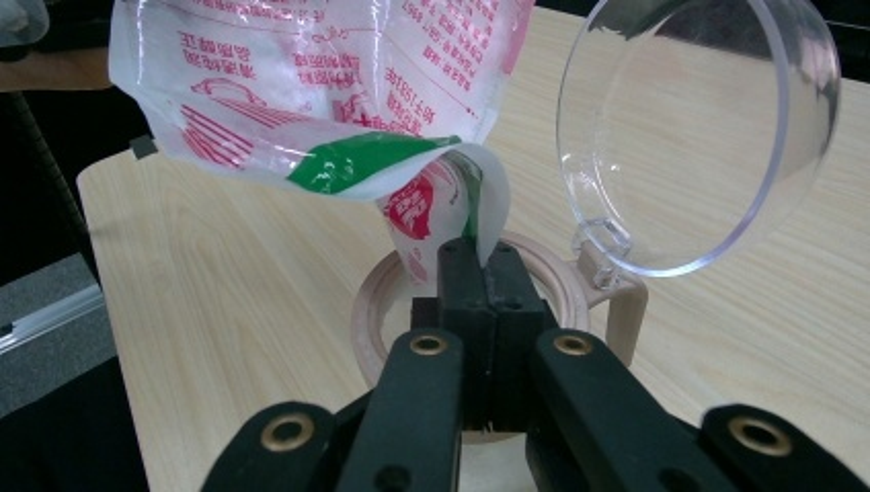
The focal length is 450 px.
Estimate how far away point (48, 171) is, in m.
0.353
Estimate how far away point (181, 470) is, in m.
0.216
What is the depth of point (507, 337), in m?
0.082
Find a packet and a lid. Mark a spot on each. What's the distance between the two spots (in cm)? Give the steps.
Packet: at (294, 83), depth ≈ 13.6 cm
Lid: at (698, 97), depth ≈ 13.5 cm
Offset in the image plane ≈ 12.3 cm
Depth offset = 13.6 − 13.5 = 0.1 cm
Straight-line distance = √(offset in the image plane² + depth offset²) = √(12.3² + 0.1²) = 12.3 cm
